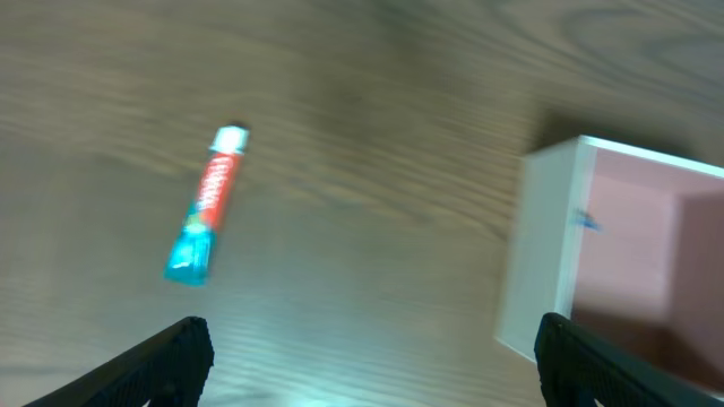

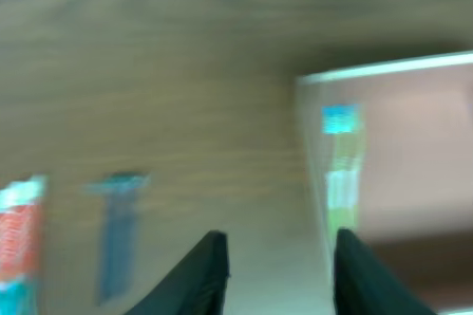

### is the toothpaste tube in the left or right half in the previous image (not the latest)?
Left

